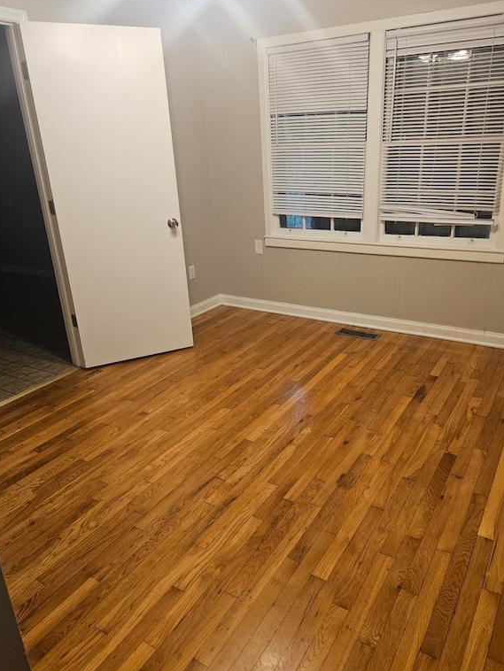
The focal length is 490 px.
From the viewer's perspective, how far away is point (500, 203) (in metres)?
3.31

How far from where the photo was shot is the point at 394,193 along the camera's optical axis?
12.1ft

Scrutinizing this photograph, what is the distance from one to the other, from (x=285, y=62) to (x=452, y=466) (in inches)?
128

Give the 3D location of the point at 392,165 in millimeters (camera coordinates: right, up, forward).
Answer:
(1057, 1278, 3632)

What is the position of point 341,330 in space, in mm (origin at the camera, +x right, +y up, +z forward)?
(750, 40, 4065)

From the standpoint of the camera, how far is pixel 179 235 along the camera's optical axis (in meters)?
3.63

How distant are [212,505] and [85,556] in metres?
0.54

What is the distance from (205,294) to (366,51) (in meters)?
2.39

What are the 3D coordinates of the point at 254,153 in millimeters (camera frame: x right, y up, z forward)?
(25, 1572, 4217)

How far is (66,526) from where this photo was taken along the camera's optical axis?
208 centimetres

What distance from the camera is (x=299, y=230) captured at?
168 inches

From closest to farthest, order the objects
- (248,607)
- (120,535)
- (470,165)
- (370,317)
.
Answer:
(248,607) < (120,535) < (470,165) < (370,317)

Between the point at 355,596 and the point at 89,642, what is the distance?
89 centimetres

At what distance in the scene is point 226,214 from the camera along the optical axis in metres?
4.56

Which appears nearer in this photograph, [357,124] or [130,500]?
[130,500]

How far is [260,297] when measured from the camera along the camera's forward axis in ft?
15.2

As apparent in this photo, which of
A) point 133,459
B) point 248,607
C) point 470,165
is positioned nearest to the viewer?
point 248,607

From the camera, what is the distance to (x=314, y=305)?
4.34m

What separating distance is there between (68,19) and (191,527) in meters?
3.19

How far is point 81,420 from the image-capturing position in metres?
2.90

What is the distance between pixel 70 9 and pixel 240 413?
2.80 meters

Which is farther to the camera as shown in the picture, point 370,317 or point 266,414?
point 370,317

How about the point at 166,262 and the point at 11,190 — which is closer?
the point at 166,262
